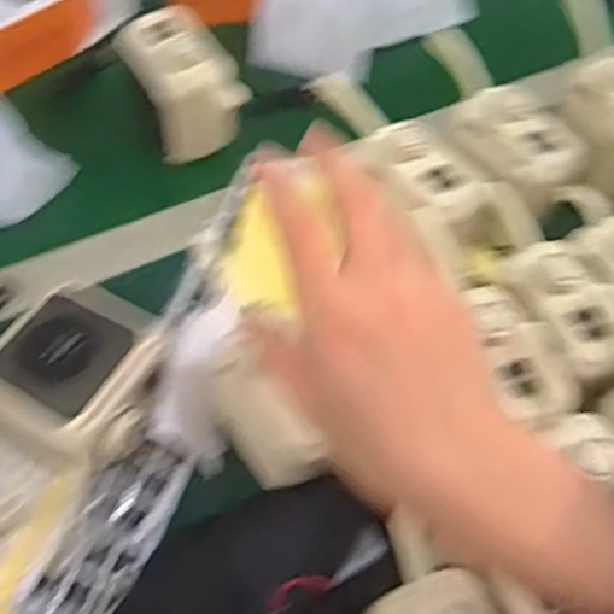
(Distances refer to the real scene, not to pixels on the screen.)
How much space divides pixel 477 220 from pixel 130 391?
259mm

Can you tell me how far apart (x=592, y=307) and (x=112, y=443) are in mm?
290

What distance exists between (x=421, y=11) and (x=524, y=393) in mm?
400

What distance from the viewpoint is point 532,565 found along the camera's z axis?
265 mm

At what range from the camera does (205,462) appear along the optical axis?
0.475 metres

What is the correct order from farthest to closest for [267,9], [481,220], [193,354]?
[267,9] > [481,220] > [193,354]

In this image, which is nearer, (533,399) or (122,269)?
(533,399)

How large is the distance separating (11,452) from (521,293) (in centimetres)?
32.7

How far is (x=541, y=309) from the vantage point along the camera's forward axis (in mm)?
453

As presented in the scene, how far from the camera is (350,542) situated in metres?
0.405

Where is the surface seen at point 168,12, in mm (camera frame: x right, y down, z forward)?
(-107, -228, 558)

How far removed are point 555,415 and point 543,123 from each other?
214 millimetres

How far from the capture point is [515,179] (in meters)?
0.510

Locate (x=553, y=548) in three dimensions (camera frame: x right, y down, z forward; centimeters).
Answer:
(8.4, 8.1, 26.2)

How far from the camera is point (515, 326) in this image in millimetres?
424

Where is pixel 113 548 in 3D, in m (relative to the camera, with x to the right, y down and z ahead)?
(-0.110, 0.137, 0.442)

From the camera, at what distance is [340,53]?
0.650 m

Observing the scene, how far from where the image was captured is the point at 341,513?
1.349 ft

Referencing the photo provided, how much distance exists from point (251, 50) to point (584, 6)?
28.1 centimetres

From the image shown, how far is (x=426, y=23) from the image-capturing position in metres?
0.658

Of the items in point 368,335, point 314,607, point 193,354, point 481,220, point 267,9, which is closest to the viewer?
point 368,335

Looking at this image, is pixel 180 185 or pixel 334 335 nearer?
pixel 334 335
